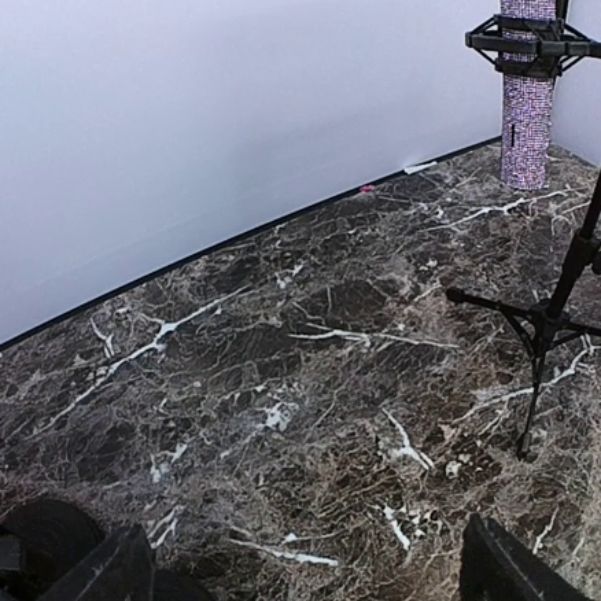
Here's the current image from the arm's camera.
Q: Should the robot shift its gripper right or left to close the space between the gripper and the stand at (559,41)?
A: right
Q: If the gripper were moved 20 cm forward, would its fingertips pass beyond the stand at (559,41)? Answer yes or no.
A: no
